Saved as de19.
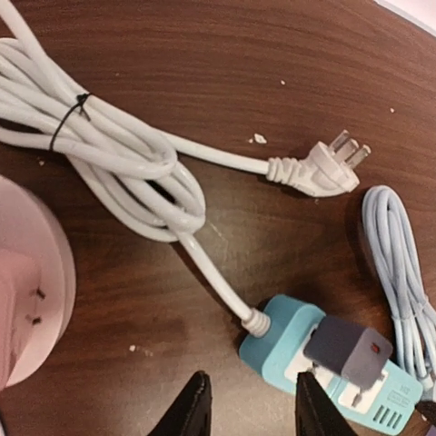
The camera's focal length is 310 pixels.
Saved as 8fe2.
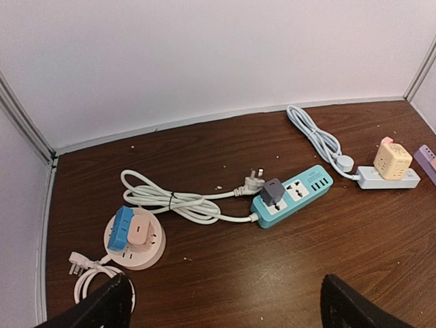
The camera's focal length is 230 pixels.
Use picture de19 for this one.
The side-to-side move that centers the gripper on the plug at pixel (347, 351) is 4.4 cm right.
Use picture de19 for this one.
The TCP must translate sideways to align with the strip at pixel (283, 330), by 1.6 cm right.
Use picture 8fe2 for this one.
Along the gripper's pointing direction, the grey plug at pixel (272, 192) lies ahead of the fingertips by 23.7 cm.
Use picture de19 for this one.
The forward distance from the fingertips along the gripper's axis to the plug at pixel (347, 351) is 3.2 cm.
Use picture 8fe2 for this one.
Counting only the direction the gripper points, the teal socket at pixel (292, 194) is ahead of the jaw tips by 26.8 cm.
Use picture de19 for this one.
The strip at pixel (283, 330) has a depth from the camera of 15.2 cm.
